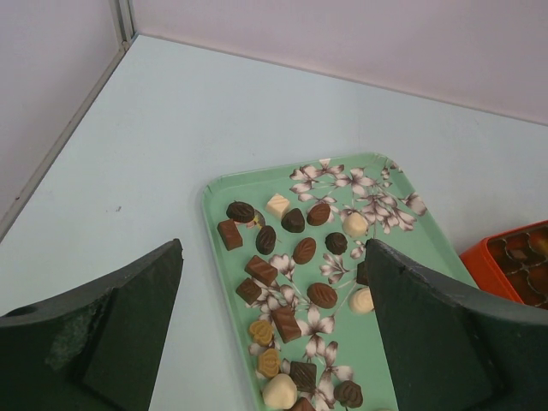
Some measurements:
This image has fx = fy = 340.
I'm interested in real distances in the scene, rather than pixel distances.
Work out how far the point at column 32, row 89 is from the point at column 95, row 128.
My estimate is 8.4 centimetres.
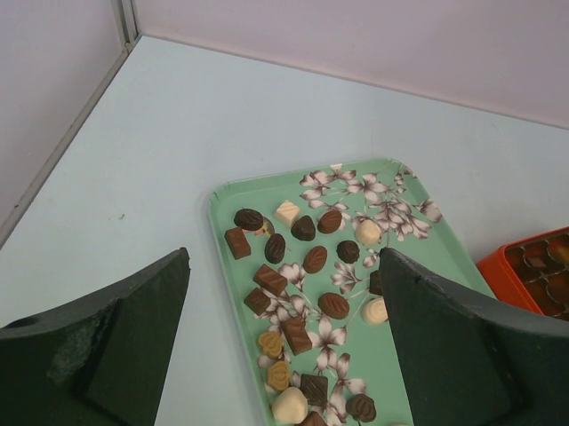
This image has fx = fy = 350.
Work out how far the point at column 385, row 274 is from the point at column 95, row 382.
My estimate is 10.5 centimetres.
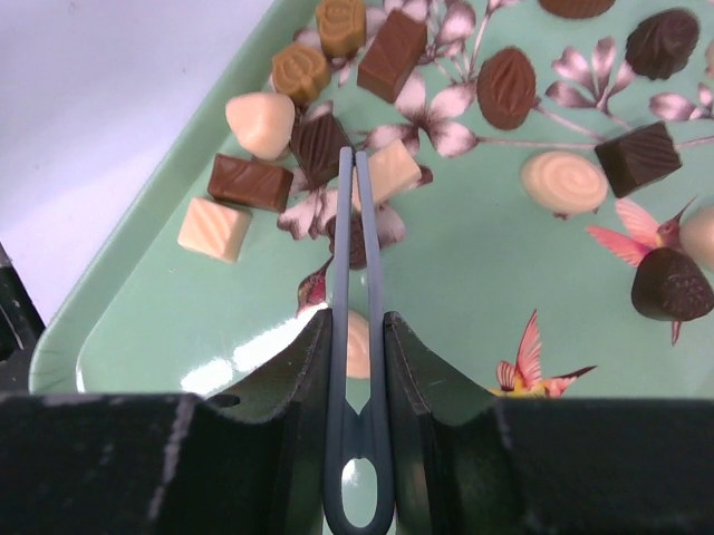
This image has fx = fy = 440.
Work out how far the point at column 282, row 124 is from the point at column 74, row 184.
My estimate is 11.5 centimetres.
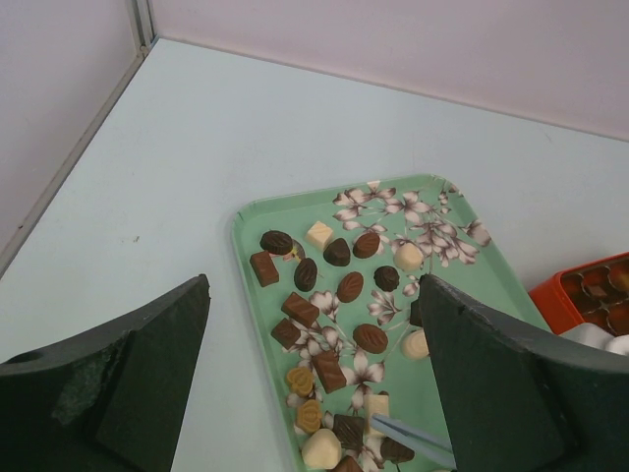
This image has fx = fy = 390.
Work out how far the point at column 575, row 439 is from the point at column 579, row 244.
My estimate is 56.0 centimetres.
